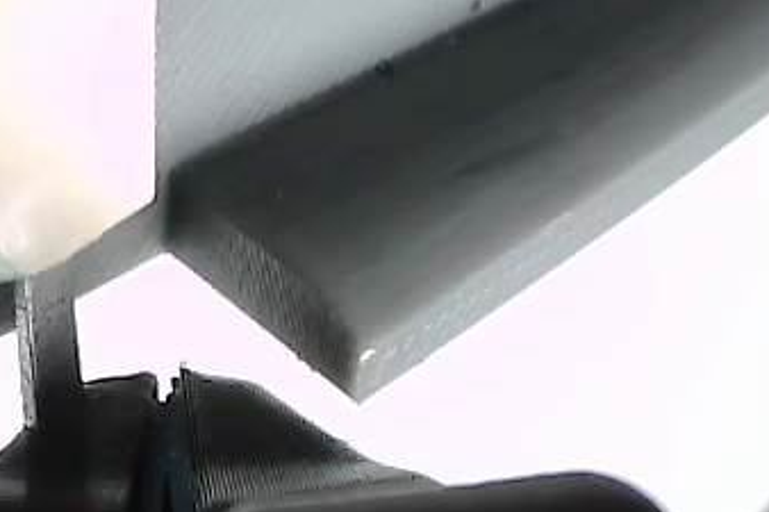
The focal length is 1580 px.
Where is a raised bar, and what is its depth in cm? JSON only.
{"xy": [538, 133], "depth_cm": 13.1}
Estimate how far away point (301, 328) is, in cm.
11.5
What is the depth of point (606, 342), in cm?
37.9
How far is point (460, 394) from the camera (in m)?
0.327
